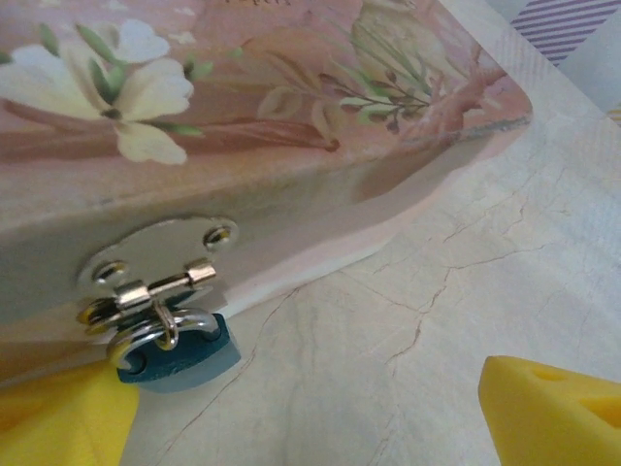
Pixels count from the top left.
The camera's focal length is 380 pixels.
Question: Give the 3D distance separating the pale marbled table located at (466, 273) and the single small teal padlock located at (179, 354). Round it. Spell it out.
Answer: Sixteen centimetres.

Question: Give the 3D distance separating pixel (565, 25) and pixel (245, 315). Round it. Spell it out.
Answer: Fifty-eight centimetres.

Question: Give the 3D distance separating pixel (147, 255) and pixel (433, 105). Round it. Spell it out.
Answer: Seven centimetres.

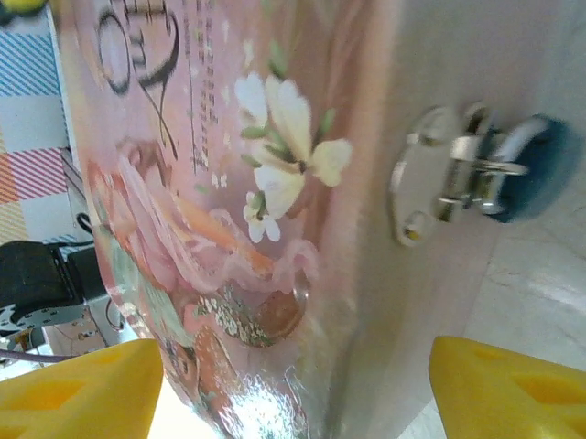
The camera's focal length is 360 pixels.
Question: Give the 3D distance separating pixel (522, 386) and pixel (239, 203). Round it. Spell it out.
Answer: Seven centimetres.

Question: Give the 3D distance separating pixel (276, 155) and pixel (216, 128). Round it. Spell it out.
Answer: Two centimetres.

Question: Give the 3D distance separating pixel (216, 407) and pixel (147, 363). Round it. Spell it out.
Answer: Five centimetres.

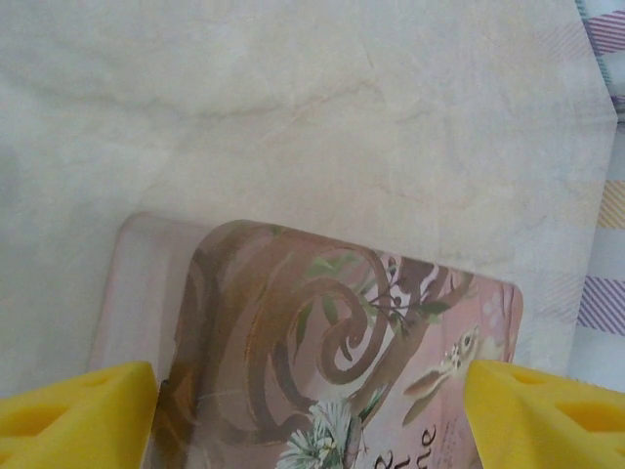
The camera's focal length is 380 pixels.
Question: Give the 3D distance separating pixel (117, 39) and the lid located at (332, 332). Round it. Spell it out.
Answer: Thirteen centimetres.

Question: Give the 3D distance separating pixel (112, 276) and pixel (445, 441). Round it. Spell it out.
Answer: Fourteen centimetres.

Question: Give the 3D distance separating pixel (52, 251) and pixel (548, 362). Round it. Spell it out.
Answer: Sixty centimetres.

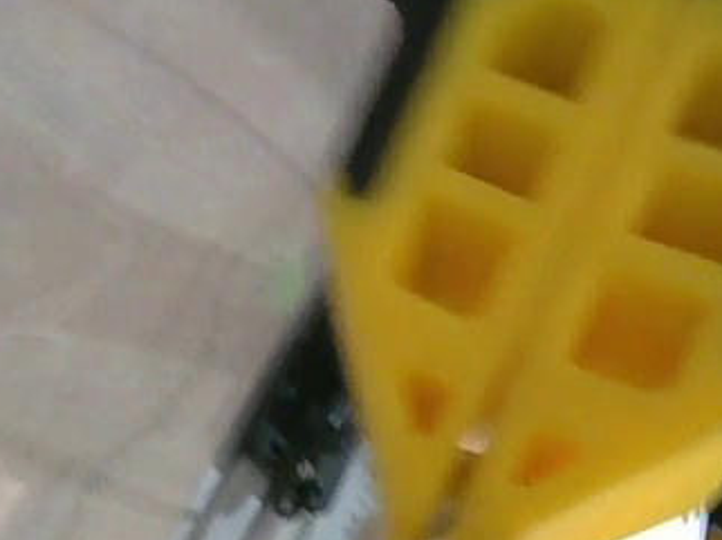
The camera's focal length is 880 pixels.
Question: Give the 3D distance separating pixel (550, 334) and pixel (187, 104). Round it. Spell it out.
Answer: Forty-two centimetres.

Question: Give the 3D distance separating pixel (99, 155) and pixel (579, 422). Round it. Spell it out.
Answer: Thirty-eight centimetres.

Question: Give the 3D distance separating pixel (572, 126) and pixel (528, 424). Round it. Spell it out.
Answer: Three centimetres.

